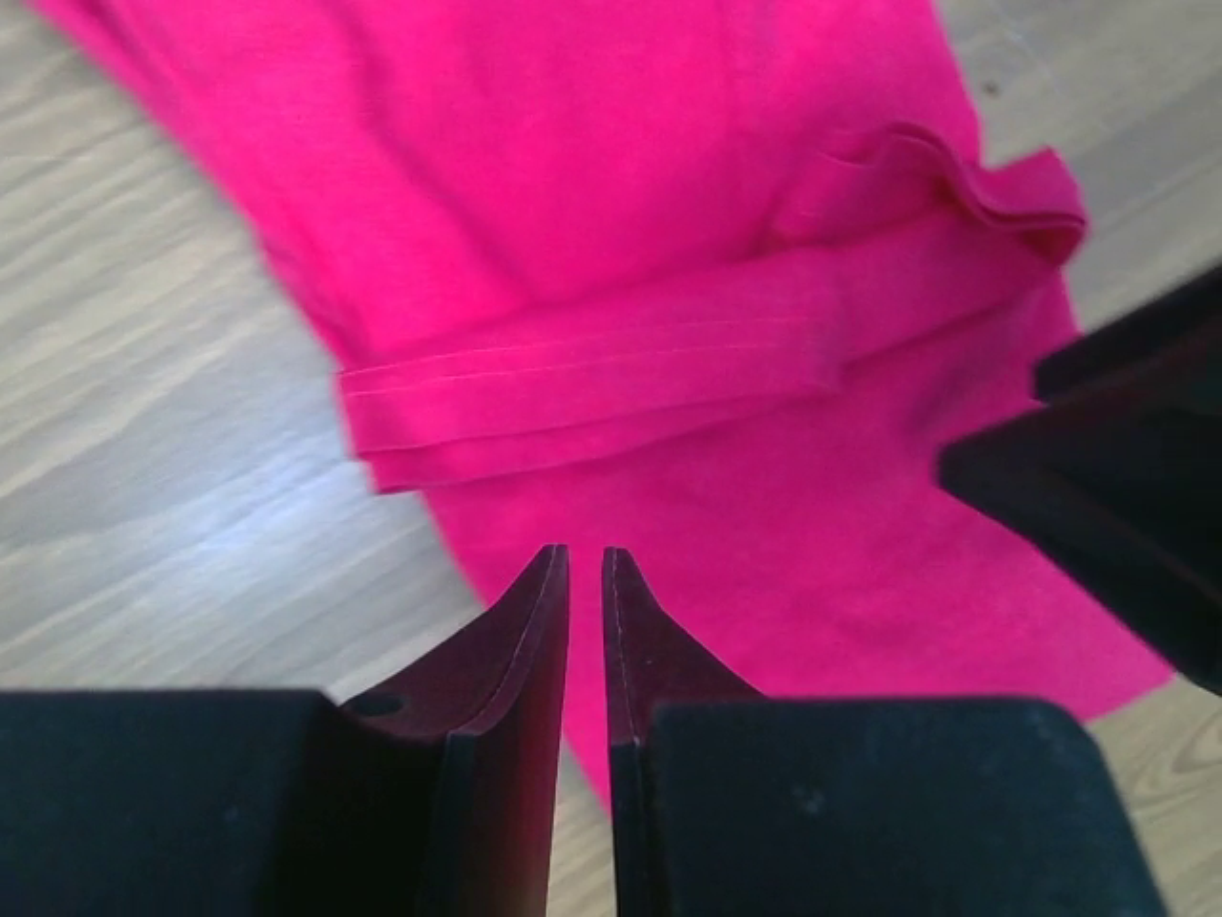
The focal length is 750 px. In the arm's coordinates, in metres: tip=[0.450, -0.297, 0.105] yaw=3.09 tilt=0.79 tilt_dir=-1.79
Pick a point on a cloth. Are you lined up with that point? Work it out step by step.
Cloth: pixel (659, 277)
Going straight down, the gripper lands at: (558, 512)
Gap right in the picture ≈ 0.030 m
Gap up in the picture ≈ 0.067 m
Picture right, in the arm's axes = (cos(yaw), sin(yaw)) = (cos(3.09), sin(3.09)) = (-0.999, 0.052)
Picture up, in the arm's axes = (-sin(yaw), cos(yaw)) = (-0.052, -0.999)
Move = gap right · picture right + gap up · picture up = 0.030 · (-0.999, 0.052) + 0.067 · (-0.052, -0.999) = (-0.033, -0.065) m
Goal = tip + move = (0.450, -0.297) + (-0.033, -0.065) = (0.417, -0.362) m
Length of the move = √((-0.033)² + (-0.065)²) = 0.073 m
Lined up (within 0.02 m)? 0.073 ≥ 0.02, so no
